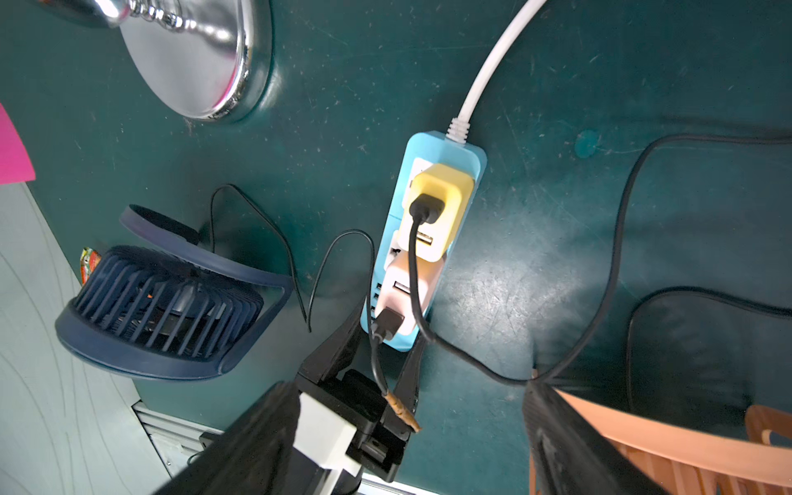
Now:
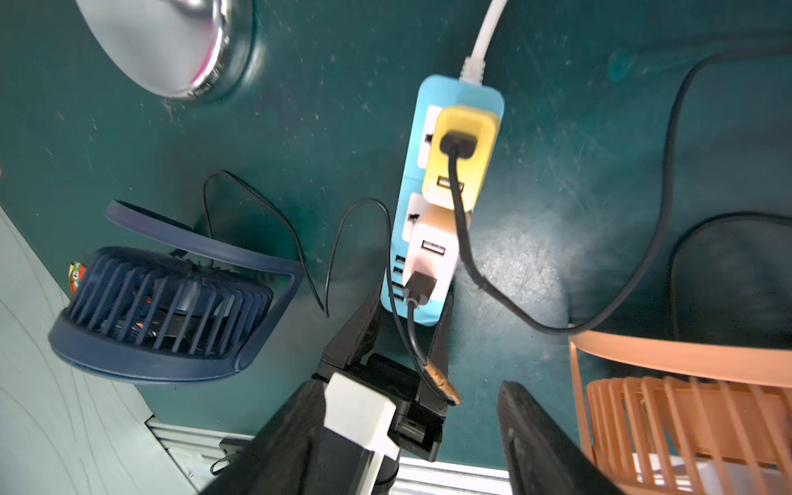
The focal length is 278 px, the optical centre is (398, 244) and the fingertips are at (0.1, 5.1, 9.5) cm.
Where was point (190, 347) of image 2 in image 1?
[180, 347]
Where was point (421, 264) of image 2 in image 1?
[392, 301]
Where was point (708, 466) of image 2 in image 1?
out of view
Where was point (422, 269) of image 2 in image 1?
[392, 306]
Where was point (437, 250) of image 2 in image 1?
[407, 291]
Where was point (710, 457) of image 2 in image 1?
out of view
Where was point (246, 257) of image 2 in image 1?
[240, 271]
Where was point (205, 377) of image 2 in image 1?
[189, 377]
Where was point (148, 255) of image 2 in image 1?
[154, 257]
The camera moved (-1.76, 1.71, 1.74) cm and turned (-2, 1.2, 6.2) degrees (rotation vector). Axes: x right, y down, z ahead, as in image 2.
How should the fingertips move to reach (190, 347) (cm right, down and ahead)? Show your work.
In image 1: (180, 347)
Lens distortion: small
Without the rotation = (180, 347) rotated by (2, -1.2, -6.2) degrees = (186, 361)
Disparity in y = 361 - 347 = 14 px
Pixels from centre = 361 - 244 = 117 px
Depth = (focal length · move down - pixels from centre · move ahead) / disparity = (278 · 1.71 - 117 · 1.74) / 14 = (475.38 - 203.58) / 14 = 271.8 / 14 = 19.4 cm
Right of the camera ≈ -14.6 cm
Down from the camera ≈ 6.8 cm
From the fingertips = (right, down, depth) - fingertips = (-14.6, 6.8, 19.4) - (0.1, 5.1, 9.5) = (-14.7, 1.7, 9.9) cm
Between the fingers? no
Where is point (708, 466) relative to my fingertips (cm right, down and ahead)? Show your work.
In image 1: out of view, so can't triangulate
Estimated depth ≈ 12.0 cm
Right of the camera ≈ 13.4 cm
Down from the camera ≈ 9.0 cm
From the fingertips = (right, down, depth) - fingertips = (13.4, 9.0, 12.0) - (0.1, 5.1, 9.5) = (13.3, 3.9, 2.5) cm
Between the fingers? no
